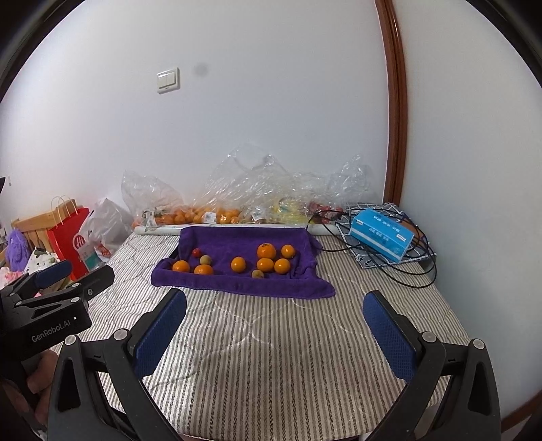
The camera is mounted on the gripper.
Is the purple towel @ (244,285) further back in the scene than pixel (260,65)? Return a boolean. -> False
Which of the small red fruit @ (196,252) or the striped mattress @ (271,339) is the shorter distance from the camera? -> The striped mattress, I think.
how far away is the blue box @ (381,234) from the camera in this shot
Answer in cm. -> Somewhere near 45.4 cm.
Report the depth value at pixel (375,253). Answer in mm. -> Roughly 483 mm.
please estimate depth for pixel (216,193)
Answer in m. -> 0.671 m, roughly.
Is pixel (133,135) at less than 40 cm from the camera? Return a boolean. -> False
